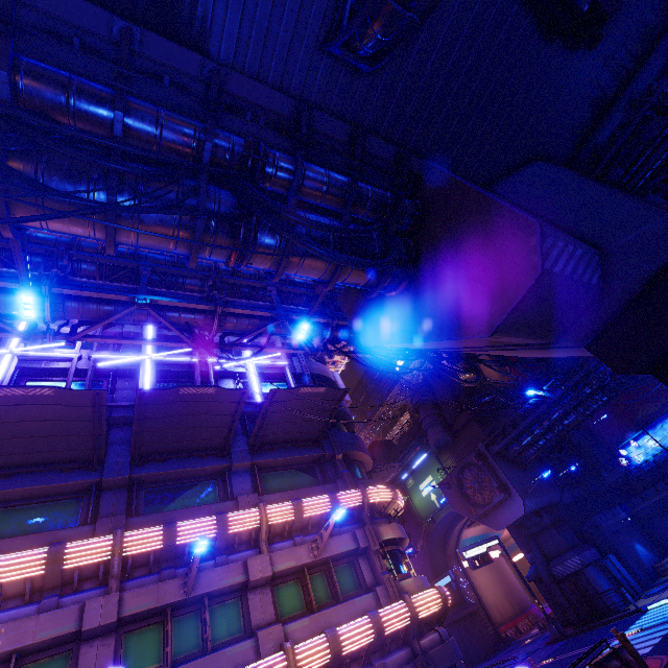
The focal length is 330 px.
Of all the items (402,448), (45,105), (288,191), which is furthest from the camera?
(402,448)

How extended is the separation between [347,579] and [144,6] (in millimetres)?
18990

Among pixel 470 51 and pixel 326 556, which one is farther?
pixel 326 556

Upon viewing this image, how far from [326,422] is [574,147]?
1543cm

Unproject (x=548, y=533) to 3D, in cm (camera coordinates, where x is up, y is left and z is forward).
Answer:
(-1676, -1798, 2800)

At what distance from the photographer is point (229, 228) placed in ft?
23.7

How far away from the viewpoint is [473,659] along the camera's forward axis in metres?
34.7

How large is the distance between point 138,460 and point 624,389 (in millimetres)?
30786

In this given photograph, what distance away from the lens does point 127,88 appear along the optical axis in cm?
512

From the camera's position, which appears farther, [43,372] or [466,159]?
[43,372]

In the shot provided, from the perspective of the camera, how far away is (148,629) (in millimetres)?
10938

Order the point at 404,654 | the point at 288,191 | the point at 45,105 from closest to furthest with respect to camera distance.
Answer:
1. the point at 45,105
2. the point at 288,191
3. the point at 404,654

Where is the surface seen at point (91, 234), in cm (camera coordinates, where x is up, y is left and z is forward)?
(194, 471, 648)

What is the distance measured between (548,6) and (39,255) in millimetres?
16555

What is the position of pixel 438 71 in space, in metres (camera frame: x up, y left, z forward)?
(6.72, -2.68, 8.55)

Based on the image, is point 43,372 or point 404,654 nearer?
point 404,654

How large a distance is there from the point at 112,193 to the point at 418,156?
8.00 meters

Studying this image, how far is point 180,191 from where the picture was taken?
6711 millimetres

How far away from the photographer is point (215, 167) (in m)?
7.16

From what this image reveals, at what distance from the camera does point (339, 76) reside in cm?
789

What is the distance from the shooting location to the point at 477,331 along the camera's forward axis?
785cm

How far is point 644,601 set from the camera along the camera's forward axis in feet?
73.1

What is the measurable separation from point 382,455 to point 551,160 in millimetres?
48818
